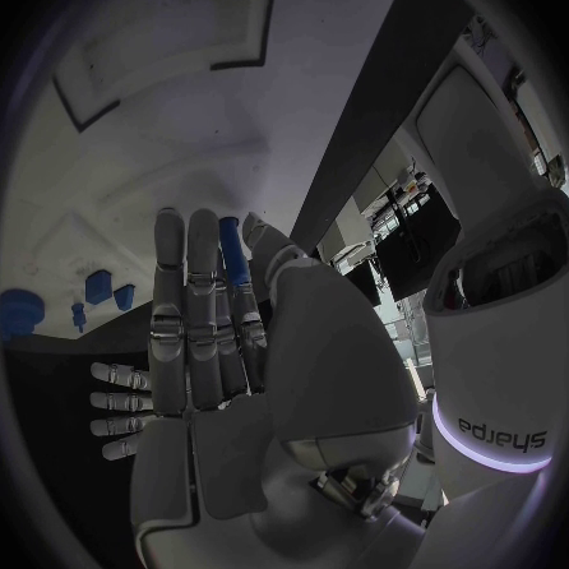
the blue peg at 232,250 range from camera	0.123 meters
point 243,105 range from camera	0.065 meters
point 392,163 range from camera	0.708 meters
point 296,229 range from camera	0.226 meters
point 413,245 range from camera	0.791 meters
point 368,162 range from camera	0.152 meters
